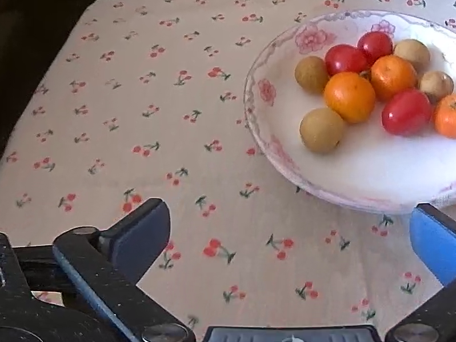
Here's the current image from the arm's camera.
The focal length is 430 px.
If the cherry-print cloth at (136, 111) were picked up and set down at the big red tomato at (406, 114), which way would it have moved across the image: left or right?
Right.
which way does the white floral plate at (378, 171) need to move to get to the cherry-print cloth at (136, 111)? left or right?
Left.
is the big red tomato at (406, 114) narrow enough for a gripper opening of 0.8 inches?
No.
